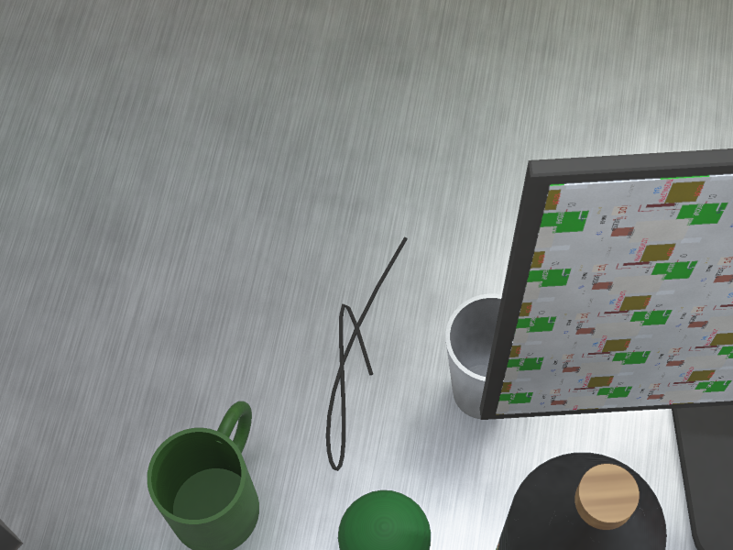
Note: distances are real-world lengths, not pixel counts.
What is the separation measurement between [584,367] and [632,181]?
23.1 centimetres

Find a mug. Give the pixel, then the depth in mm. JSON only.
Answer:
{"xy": [206, 484], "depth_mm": 958}

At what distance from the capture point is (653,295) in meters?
0.654

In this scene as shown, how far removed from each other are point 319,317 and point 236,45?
0.889 ft

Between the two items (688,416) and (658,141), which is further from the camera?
(658,141)

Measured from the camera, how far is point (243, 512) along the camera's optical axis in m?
0.890

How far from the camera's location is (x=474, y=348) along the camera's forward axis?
964 mm

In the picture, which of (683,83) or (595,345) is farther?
(683,83)

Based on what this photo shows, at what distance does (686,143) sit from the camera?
107.4 cm

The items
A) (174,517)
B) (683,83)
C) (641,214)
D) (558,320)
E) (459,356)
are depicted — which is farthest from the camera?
(683,83)

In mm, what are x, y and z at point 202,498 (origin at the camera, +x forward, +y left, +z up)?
(954, 123, -167)

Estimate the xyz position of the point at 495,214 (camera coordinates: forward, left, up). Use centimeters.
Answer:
(105.0, -10.6, 4.9)

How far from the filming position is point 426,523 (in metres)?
0.899

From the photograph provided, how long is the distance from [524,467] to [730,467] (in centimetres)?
15.3

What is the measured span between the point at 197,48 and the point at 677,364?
0.558m

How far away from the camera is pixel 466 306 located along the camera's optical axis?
2.939 feet

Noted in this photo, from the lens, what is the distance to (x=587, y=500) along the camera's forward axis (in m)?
0.637

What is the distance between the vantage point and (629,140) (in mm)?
1076
